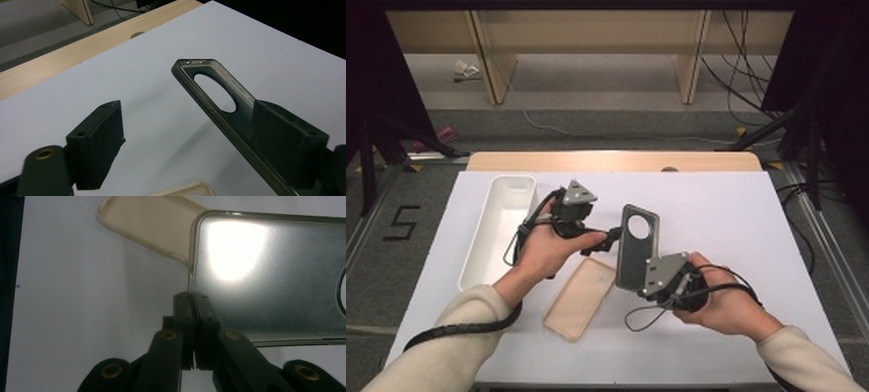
what is distance of the case near (212,87) to the camera
Answer in millimeters.

304 mm.

what is distance of the surface at (246,96) to the camera
Answer in millimeters.

179 mm.

what is distance of the surface at (14,99) to the camera
Answer in millimeters.

269 mm.

what is distance of the surface at (180,101) to the camera
Answer in millimeters.

283 mm.

